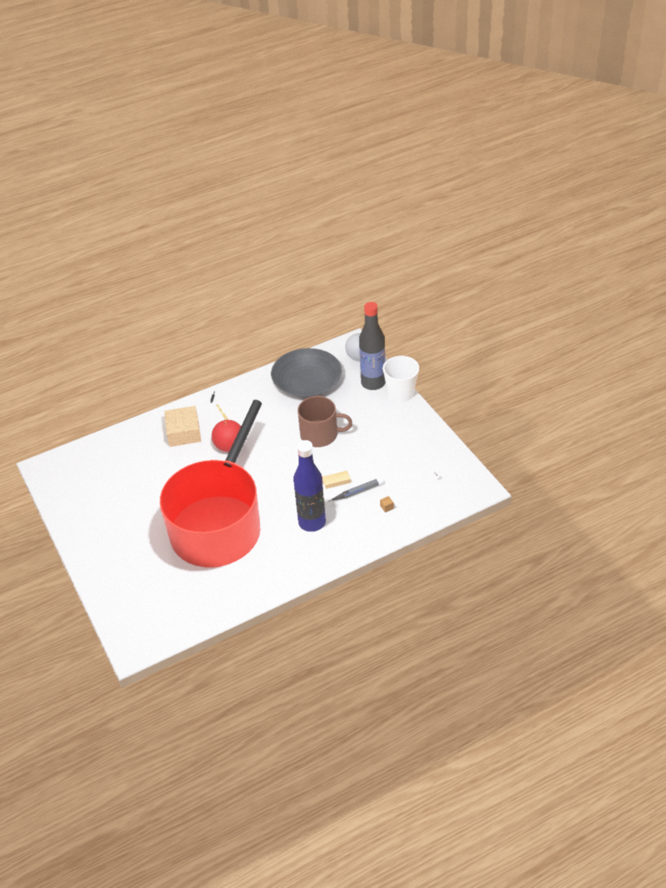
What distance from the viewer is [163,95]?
5.173m

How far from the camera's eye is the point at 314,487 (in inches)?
86.96

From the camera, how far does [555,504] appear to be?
3.302 metres

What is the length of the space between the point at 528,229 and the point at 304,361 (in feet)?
6.346

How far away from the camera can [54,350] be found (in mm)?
3916

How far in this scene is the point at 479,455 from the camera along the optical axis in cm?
345.6

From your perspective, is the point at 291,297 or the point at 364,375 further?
the point at 291,297

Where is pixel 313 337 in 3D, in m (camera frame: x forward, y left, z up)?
(3.895, 0.069, 0.378)

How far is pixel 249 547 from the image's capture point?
2.265 m

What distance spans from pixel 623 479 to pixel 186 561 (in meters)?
1.626

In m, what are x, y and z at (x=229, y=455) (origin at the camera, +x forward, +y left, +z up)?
(2.309, 0.219, -0.025)

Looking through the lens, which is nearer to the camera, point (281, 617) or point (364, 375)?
point (364, 375)

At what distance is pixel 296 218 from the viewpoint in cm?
441.3

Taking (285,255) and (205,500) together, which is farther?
(285,255)

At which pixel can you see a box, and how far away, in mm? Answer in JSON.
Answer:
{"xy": [182, 426], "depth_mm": 2484}

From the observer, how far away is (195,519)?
2339mm

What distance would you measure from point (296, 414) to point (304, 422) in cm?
12.7

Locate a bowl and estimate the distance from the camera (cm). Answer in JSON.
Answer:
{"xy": [306, 372], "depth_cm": 264.7}

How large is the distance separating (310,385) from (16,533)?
4.020 feet
